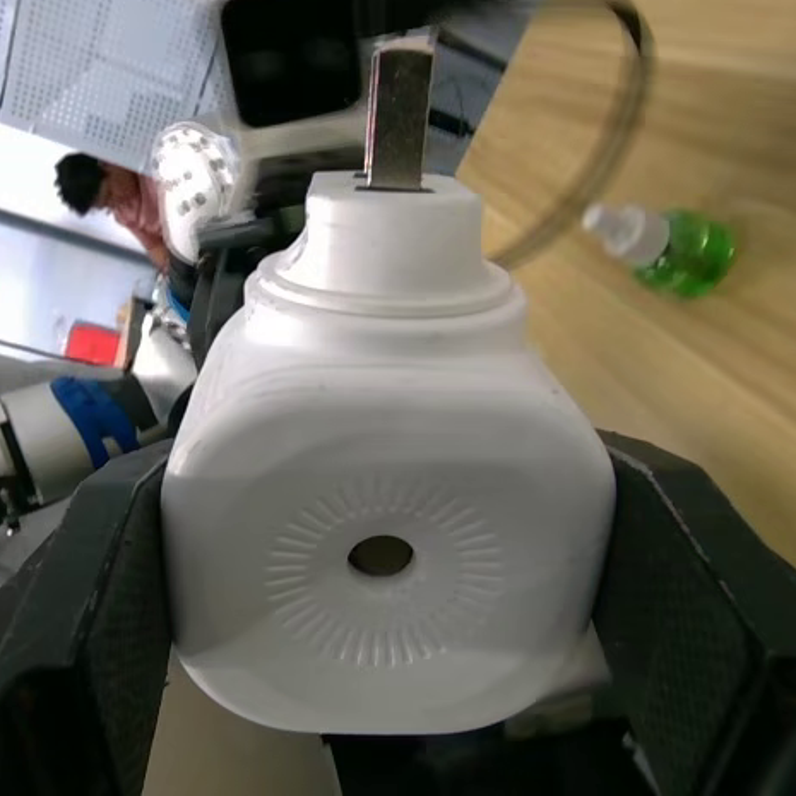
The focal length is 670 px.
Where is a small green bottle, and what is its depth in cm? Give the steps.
Location: (680, 252)
Opposite edges: (583, 225), (730, 267)
Apparent size = √((730 − 583)² + (267 − 225)²) = 153 px
Physical size ≈ 8.2 cm
Depth = focal length × physical size ÷ apparent size = 670 × 8.2 ÷ 153 = 35.9 cm
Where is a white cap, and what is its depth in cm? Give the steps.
Location: (634, 231)
Opposite edges: (586, 211), (663, 249)
Apparent size = √((663 − 586)² + (249 − 211)²) = 86 px
Physical size ≈ 4.4 cm
Depth = focal length × physical size ÷ apparent size = 670 × 4.4 ÷ 86 = 34.3 cm
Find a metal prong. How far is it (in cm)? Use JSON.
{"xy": [398, 81], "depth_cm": 8.0}
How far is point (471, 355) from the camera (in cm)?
7.9
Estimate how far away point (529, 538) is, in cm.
8.1
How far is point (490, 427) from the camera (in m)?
0.074
